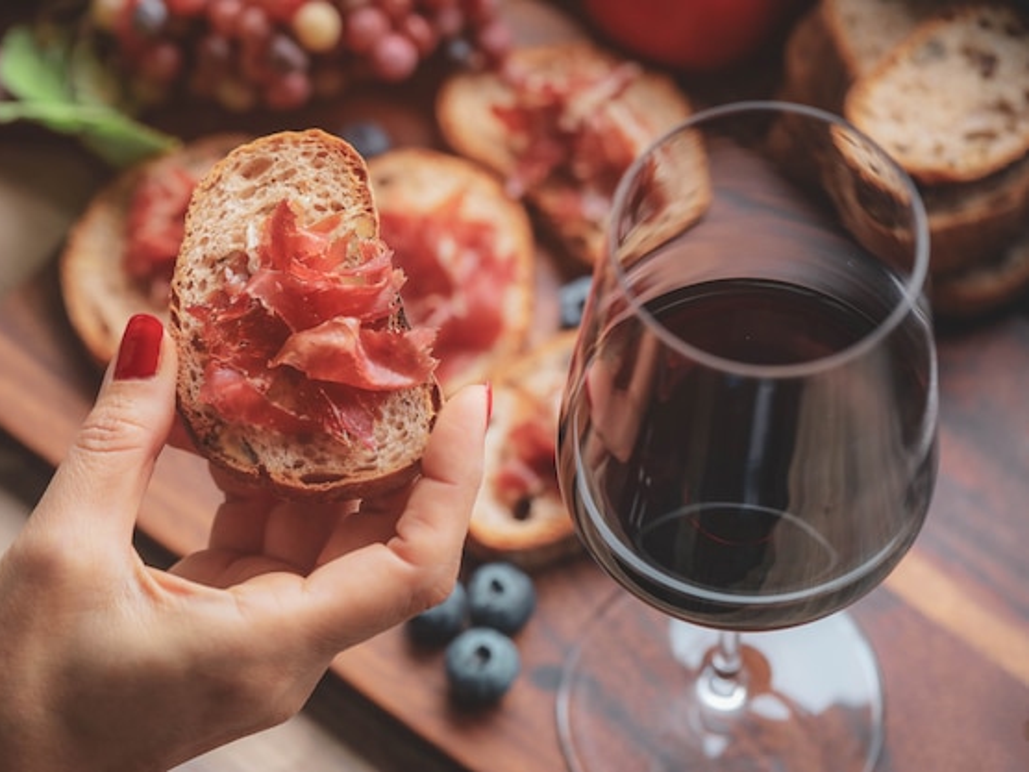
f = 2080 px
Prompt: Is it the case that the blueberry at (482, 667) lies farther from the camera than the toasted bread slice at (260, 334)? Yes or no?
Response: Yes

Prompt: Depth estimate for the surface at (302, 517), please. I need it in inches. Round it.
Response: 20 in

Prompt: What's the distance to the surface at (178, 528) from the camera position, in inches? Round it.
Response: 23 in

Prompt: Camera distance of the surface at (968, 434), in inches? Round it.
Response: 23 in

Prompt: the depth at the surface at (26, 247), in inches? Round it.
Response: 26 in

